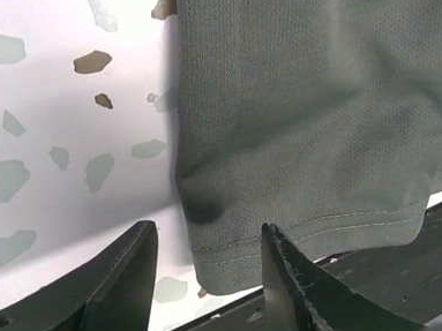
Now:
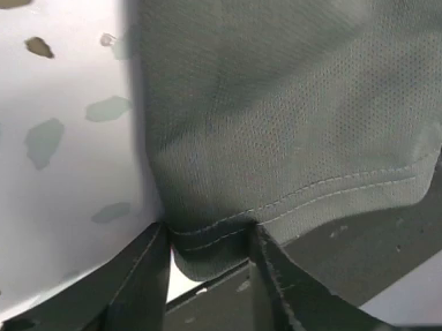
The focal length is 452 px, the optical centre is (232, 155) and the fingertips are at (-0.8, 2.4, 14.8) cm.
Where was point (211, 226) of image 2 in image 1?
[227, 245]
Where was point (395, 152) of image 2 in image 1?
[388, 197]
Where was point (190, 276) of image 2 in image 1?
[208, 289]
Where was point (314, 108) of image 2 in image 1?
[317, 154]
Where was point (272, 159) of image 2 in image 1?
[281, 194]
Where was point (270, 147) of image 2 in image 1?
[279, 182]
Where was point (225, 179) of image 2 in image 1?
[240, 206]
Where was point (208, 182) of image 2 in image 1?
[225, 207]
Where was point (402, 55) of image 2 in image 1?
[393, 115]
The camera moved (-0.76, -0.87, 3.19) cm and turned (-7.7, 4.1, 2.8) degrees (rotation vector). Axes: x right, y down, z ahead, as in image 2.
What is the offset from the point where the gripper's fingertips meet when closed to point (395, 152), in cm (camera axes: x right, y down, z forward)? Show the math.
Match in image 1: (388, 197)
Lens distortion: small
Corrected for the turn = (388, 197) rotated by (7.7, -4.1, -2.8) degrees = (353, 129)
Disparity in x = 353 − 395 = -42 px
Pixels from centre = 353 − 232 = 121 px
Depth = (focal length × move right − pixels from centre × move ahead) ÷ disparity = (452 × (-0.76) − 121 × 3.19) ÷ (-42) = (-343.52 − 385.99) ÷ (-42) = -729.51 ÷ (-42) = 17.4 cm
Right of the camera = (x − centre x) × depth ÷ focal length = (395 − 232) × 17.4 ÷ 452 = 6.3 cm
Down from the camera = (y − centre y) × depth ÷ focal length = (152 − 155) × 17.4 ÷ 452 = -0.1 cm
From the fingertips = (right, down, depth) − fingertips = (6.3, -0.1, 17.4) − (-0.8, 2.4, 14.8) = (7.1, -2.5, 2.6) cm
Would the fingertips close on that exact spot? no
